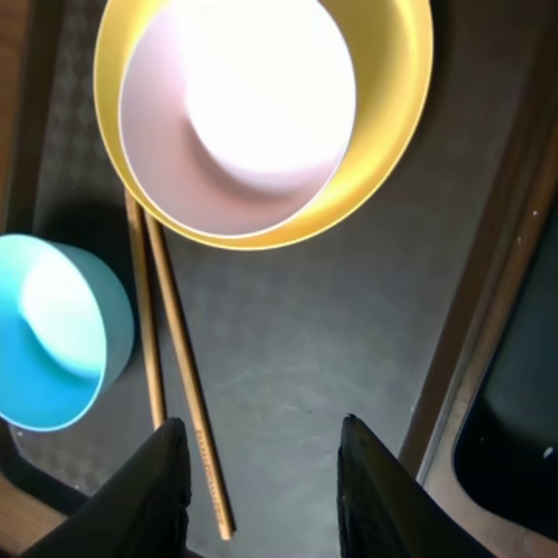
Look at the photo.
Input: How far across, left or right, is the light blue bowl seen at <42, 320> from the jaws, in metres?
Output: left: 0.152 metres
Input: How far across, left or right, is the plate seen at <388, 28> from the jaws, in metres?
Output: right: 0.062 metres
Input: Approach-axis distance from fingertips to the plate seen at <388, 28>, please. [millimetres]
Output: 197 millimetres
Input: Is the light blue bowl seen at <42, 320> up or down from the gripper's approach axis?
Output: down
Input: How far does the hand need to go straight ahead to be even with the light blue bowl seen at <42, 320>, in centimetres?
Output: 23.4 centimetres
